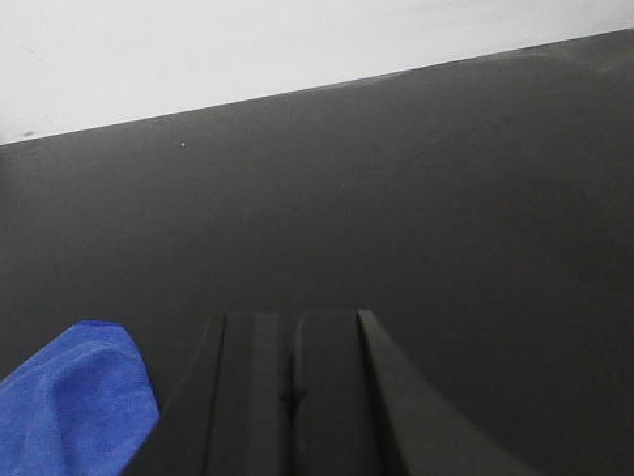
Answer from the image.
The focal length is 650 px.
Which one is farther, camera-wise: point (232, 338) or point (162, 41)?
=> point (162, 41)
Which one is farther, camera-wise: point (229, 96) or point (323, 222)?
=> point (229, 96)
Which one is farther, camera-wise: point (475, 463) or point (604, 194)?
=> point (604, 194)
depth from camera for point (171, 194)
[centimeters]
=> roughly 62.3 centimetres
